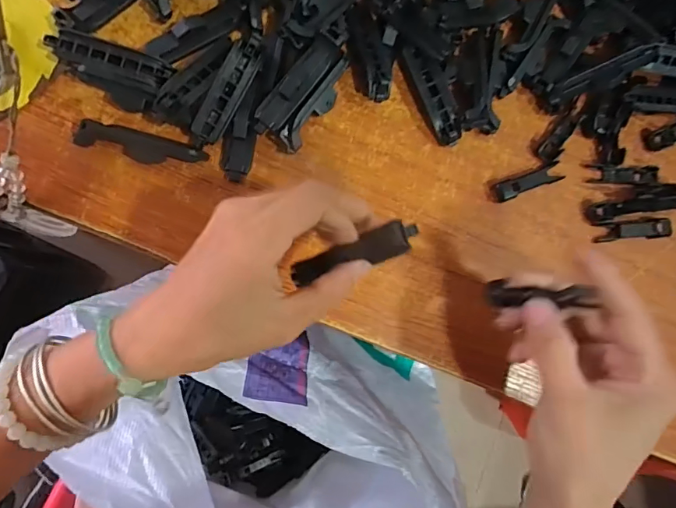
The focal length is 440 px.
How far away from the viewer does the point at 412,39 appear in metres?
0.286

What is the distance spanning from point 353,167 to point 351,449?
0.208 m

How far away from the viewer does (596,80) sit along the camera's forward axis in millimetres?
306

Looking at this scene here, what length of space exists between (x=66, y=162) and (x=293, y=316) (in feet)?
0.594

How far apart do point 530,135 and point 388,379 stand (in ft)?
0.948

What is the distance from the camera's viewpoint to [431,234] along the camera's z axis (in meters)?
0.302

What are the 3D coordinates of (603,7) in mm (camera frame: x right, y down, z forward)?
(192, -178, 319)

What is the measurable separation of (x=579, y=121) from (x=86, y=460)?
46.5 cm

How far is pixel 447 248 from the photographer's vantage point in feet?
0.993

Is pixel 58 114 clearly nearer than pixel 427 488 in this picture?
Yes

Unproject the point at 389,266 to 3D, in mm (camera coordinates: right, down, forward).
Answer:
(34, 9, 297)

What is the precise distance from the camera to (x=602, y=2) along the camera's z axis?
32.0cm

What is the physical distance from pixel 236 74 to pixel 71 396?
0.200 meters

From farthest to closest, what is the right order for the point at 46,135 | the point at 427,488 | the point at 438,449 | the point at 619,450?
the point at 438,449 → the point at 427,488 → the point at 46,135 → the point at 619,450

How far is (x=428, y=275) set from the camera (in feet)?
0.981

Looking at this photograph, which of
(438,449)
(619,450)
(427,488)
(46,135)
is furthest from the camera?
(438,449)

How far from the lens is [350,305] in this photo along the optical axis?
0.291m

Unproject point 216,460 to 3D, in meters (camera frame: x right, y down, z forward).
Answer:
(-0.138, 0.234, 0.502)

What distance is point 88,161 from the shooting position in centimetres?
27.4

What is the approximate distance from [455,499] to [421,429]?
7.2cm

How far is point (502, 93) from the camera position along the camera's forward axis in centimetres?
30.7

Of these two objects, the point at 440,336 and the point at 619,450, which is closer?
the point at 619,450

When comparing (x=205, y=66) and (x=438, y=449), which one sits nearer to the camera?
(x=205, y=66)
